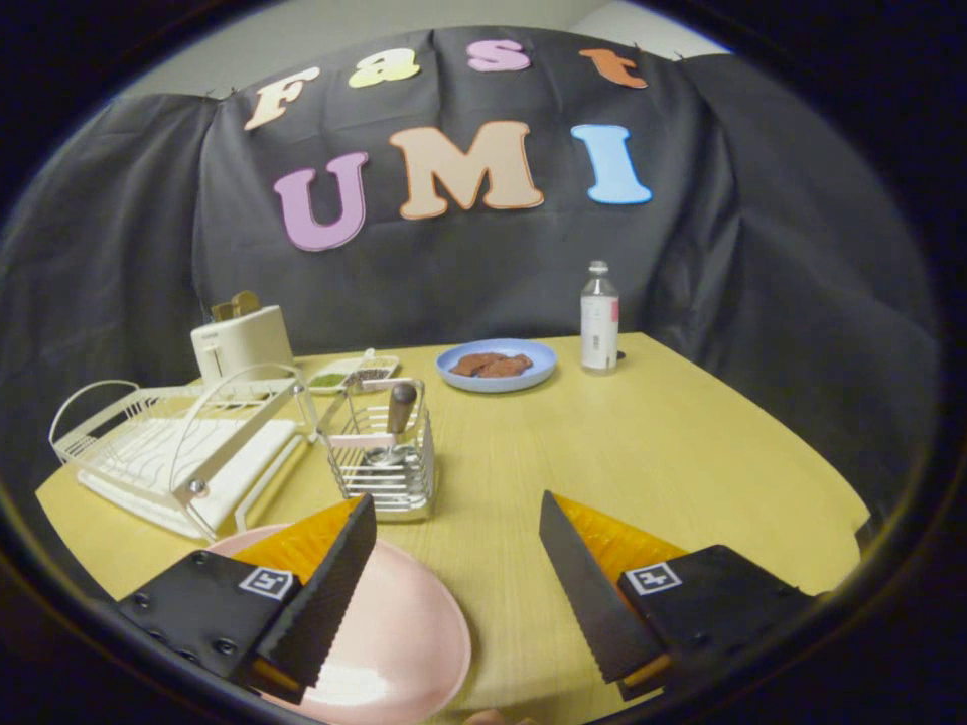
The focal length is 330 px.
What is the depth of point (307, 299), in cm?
80.2
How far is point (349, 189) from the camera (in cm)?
68.0
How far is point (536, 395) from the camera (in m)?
0.450
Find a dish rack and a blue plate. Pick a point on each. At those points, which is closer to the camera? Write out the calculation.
Dish rack: pixel (382, 461), depth ≈ 25.4 cm
Blue plate: pixel (508, 345), depth ≈ 59.9 cm
Depths: 25.4 < 59.9
Closer to the camera: dish rack
